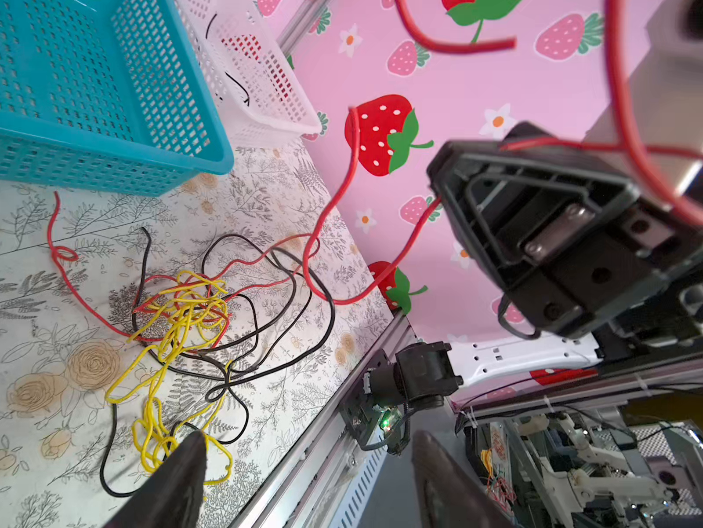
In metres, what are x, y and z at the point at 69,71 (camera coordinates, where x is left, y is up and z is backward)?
(0.329, 0.212, -0.311)

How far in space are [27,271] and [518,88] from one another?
31.07 inches

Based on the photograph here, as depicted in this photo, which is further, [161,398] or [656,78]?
[161,398]

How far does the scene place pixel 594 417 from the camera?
66.9cm

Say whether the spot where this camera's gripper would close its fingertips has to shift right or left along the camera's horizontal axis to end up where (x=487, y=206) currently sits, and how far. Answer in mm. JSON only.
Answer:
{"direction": "right", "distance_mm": 79}

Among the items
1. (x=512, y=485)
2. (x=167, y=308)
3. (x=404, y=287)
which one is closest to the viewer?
(x=167, y=308)

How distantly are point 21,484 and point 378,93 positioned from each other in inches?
32.37

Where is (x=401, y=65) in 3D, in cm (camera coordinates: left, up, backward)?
(-10.5, 41.7, -70.8)

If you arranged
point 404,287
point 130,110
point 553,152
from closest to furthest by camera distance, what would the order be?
point 553,152 < point 130,110 < point 404,287

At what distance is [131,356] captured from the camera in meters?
0.246

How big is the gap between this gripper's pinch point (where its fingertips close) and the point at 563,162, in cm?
14.7

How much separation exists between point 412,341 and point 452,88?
0.547m

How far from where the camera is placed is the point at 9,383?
17.5 cm

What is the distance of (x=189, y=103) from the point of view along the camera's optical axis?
1.104 ft

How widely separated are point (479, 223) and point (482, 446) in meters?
0.809

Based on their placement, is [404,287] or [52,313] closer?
[52,313]

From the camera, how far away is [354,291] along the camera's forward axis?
2.114 ft

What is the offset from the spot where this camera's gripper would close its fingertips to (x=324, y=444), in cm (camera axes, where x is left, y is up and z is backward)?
(2.6, -17.6, -30.2)

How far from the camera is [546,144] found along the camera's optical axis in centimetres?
15.4

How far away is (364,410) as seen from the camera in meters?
0.474

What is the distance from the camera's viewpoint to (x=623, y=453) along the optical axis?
697mm

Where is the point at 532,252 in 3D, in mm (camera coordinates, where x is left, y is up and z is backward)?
(-87, 5, -159)

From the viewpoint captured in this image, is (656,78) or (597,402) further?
(597,402)

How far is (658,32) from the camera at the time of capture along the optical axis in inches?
5.80

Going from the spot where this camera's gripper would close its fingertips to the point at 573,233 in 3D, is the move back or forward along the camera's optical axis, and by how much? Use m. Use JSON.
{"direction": "forward", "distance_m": 0.062}

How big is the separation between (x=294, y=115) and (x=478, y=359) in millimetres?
540

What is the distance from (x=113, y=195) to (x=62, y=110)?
3.87 inches
